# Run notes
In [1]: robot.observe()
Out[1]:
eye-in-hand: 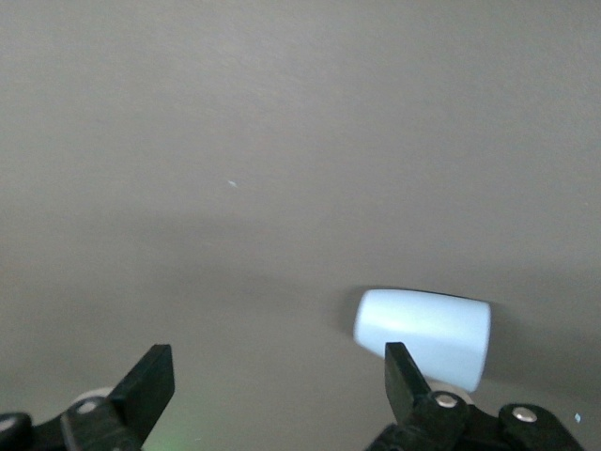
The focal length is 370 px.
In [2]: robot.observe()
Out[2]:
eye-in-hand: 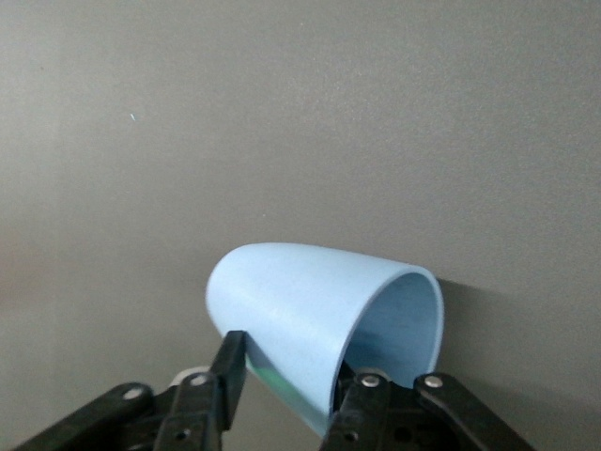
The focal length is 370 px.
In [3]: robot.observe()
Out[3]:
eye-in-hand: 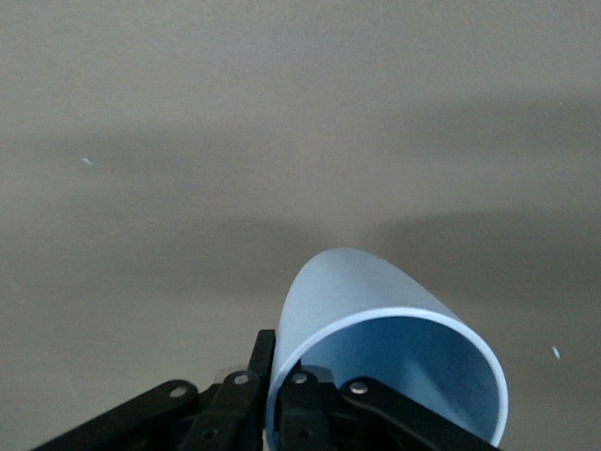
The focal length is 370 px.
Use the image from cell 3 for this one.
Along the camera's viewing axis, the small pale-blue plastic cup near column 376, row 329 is 9 in out.
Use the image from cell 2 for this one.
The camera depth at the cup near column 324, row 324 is 5 in.
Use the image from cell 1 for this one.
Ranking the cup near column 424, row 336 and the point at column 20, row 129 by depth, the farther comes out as the point at column 20, row 129.
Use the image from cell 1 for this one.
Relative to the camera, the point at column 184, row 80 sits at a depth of 15 in.
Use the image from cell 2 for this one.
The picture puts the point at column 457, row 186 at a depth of 7 in.
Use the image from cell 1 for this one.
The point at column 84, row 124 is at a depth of 17 in.
